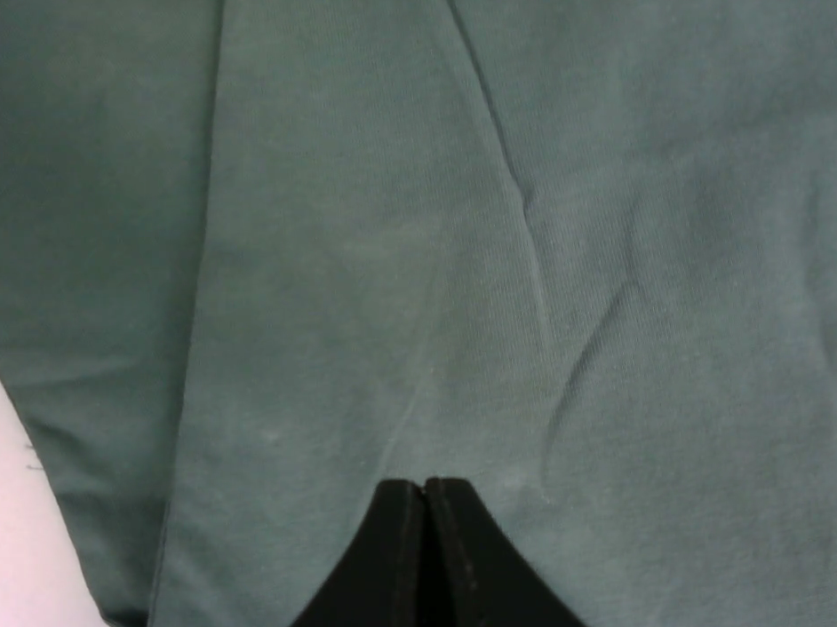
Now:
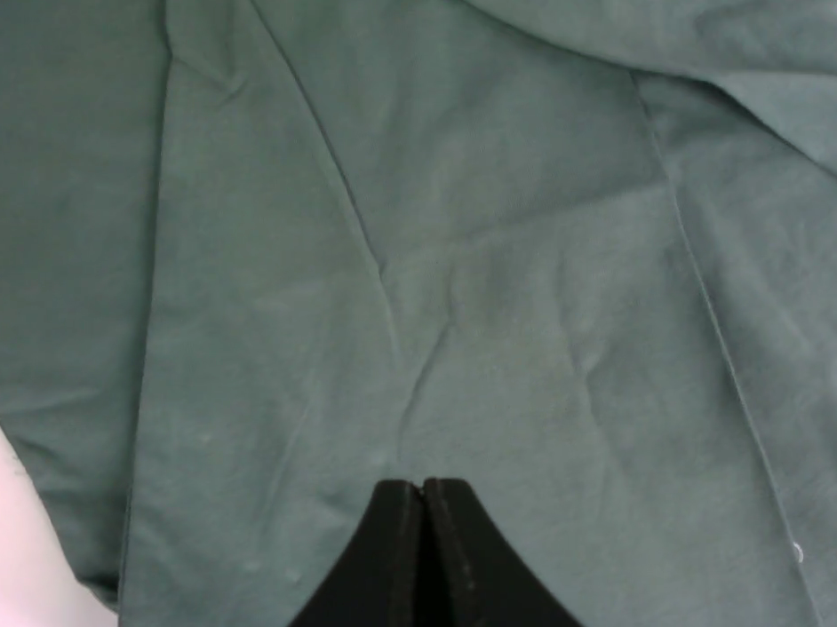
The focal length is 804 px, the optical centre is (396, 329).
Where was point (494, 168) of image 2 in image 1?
[709, 45]
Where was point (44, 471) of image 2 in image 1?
[64, 467]
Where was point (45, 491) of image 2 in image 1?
[64, 494]
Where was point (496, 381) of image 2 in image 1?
[698, 374]
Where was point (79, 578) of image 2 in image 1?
[103, 614]
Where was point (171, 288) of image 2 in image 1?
[230, 223]
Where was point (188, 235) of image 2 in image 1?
[255, 149]
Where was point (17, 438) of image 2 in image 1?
[31, 420]
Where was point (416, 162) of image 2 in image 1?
[586, 37]
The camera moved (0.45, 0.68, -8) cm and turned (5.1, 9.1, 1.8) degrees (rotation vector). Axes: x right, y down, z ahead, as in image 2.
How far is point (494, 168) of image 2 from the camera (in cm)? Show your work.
Same point in image 1: (709, 45)
Lens distortion: small
Corrected for the turn = (709, 45) rotated by (-5.1, -9.1, -1.8) degrees = (556, 127)
Shift in x = 556 - 494 = 62 px
Pixels from centre = 556 - 396 = 160 px
Depth = (focal length * move right - pixels from centre * move ahead) / shift = (804 * 0.45 - 160 * (-8)) / 62 = (361.8 - (-1280)) / 62 = 1641.8 / 62 = 26.5 cm
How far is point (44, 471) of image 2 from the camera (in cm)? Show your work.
Same point in image 1: (64, 467)
Lens distortion: small
Corrected for the turn = (64, 467) rotated by (-5.1, -9.1, -1.8) degrees = (-100, 571)
Shift in x = -100 - 44 = -144 px
Pixels from centre = -100 - 396 = -496 px
Depth = (focal length * move right - pixels from centre * move ahead) / shift = (804 * 0.45 - (-496) * (-8)) / (-144) = (361.8 - 3968) / (-144) = -3606.2 / (-144) = 25.0 cm
